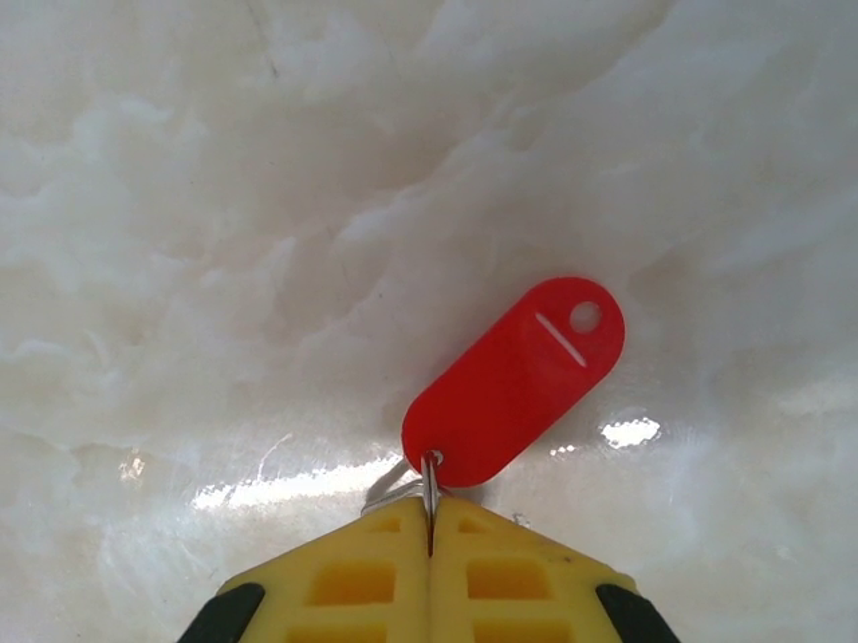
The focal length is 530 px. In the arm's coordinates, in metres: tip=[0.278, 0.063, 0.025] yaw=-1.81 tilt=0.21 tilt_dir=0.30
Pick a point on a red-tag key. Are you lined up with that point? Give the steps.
Red-tag key: at (518, 375)
Spot straight below the gripper: (438, 488)
Gap right in the picture ≈ 0.015 m
Gap up in the picture ≈ 0.023 m
Picture right, in the arm's axes = (cos(yaw), sin(yaw)) = (cos(-1.81), sin(-1.81)) = (-0.237, -0.972)
Picture up, in the arm's axes = (-sin(yaw), cos(yaw)) = (0.972, -0.237)
Move = gap right · picture right + gap up · picture up = 0.015 · (-0.237, -0.972) + 0.023 · (0.972, -0.237) = (0.019, -0.020) m
Target = tip + move = (0.278, 0.063) + (0.019, -0.020) = (0.297, 0.043) m
Length of the move = √(0.019² + (-0.020)²) = 0.028 m
Lined up (within 0.02 m)? 0.028 ≥ 0.02, so no
